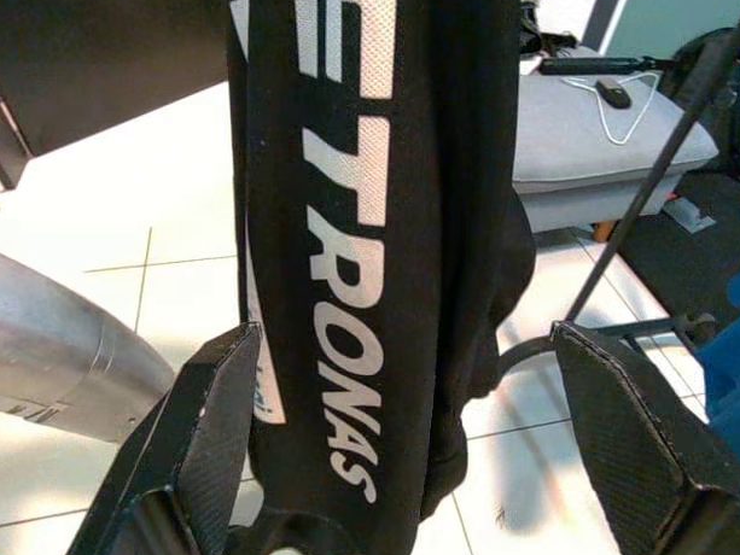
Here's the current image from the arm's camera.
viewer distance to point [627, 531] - 8.3 centimeters
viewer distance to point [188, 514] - 7.2 centimeters
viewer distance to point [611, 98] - 100.5 centimeters
